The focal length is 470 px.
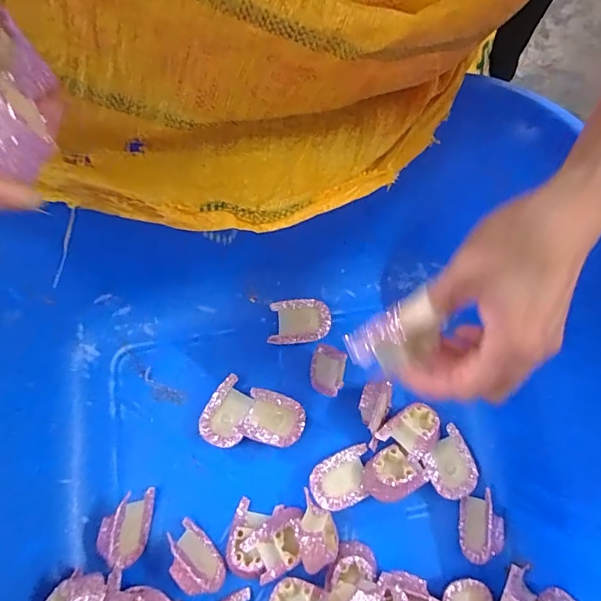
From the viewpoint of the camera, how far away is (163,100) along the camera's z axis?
0.279 m

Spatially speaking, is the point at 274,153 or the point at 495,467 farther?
the point at 495,467

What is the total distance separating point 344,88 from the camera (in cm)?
26.7

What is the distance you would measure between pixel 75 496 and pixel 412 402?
286 mm

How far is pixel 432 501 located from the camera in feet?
1.286

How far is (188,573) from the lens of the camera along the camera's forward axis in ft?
1.153

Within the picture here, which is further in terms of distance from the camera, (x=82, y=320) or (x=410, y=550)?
(x=82, y=320)

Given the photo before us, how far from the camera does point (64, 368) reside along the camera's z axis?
1.370ft

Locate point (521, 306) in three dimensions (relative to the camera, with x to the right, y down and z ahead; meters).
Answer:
(0.105, 0.003, 0.212)

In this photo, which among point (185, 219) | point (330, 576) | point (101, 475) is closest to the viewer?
point (185, 219)

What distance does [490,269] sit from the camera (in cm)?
22.6

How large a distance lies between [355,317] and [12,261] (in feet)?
0.935

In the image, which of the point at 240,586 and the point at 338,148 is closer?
the point at 338,148

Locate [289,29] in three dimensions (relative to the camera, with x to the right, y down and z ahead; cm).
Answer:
(-0.5, -13.2, 23.0)

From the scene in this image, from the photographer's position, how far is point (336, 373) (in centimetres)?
38.8

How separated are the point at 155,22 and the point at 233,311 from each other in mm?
255

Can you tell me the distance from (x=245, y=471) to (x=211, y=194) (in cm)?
23.9

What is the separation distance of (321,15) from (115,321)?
1.048ft

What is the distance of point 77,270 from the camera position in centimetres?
42.0

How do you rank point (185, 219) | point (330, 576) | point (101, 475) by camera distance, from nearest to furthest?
point (185, 219)
point (330, 576)
point (101, 475)

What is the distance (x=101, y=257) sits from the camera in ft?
1.402

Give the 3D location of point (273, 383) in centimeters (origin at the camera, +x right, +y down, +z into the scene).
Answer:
(-2.3, 7.6, 42.9)

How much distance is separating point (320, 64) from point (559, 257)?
0.516 feet
